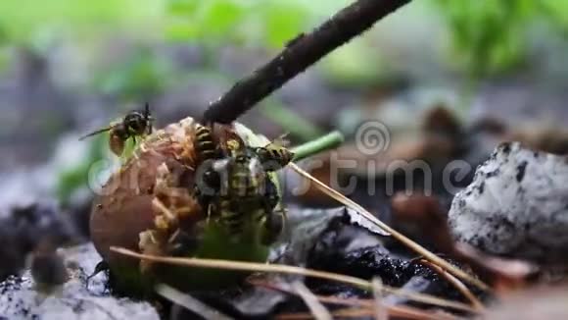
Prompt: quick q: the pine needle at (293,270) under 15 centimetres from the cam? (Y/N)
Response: N

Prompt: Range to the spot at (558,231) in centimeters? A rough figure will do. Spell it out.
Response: Twenty-three centimetres

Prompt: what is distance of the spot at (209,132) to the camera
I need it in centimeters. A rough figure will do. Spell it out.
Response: Twenty-five centimetres

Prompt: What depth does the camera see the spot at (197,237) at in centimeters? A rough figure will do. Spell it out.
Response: Twenty-three centimetres

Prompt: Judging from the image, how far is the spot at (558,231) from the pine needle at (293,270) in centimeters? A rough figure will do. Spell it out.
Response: Five centimetres

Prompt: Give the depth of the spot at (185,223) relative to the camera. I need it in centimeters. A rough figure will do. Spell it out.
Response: Twenty-four centimetres

